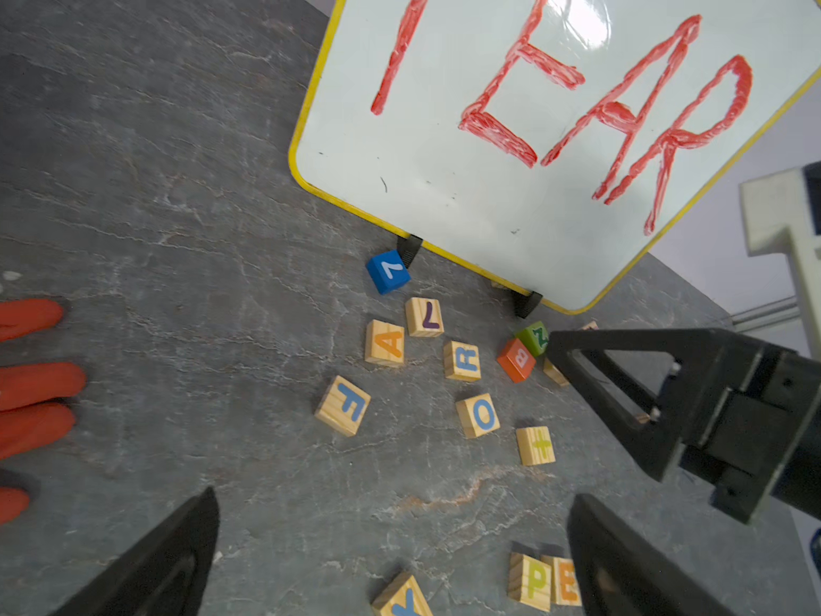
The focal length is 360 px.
I need to line up with the block located at (343, 404). How far sideways, in metres? Answer in a sentence.
The lateral offset of the block located at (343, 404) from the gripper fingertips is 0.027 m left.
Tell me how much farther the gripper must advance to line up with the whiteboard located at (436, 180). Give it in metres. Answer in a sentence.
Along the gripper's pointing direction, the whiteboard lies ahead of the fingertips by 0.266 m.
Which way is the whiteboard, left or right of the gripper jaws? Answer in a sentence.
The side of the gripper that the whiteboard is on is the right.
Would moving the gripper 0.09 m in its pointing direction leave it still before the block located at (343, 404)?
Yes
How far in the gripper's pointing direction does the blue cube lie beyond the fingertips, in metres? Answer in a sentence.
For the fingertips to be even with the blue cube, the arm must advance 0.242 m.
The blue cube, left or right of the fingertips, and how much, in metres? Answer in a sentence.
Relative to the jaws, the side-to-side position of the blue cube is 0.004 m right.
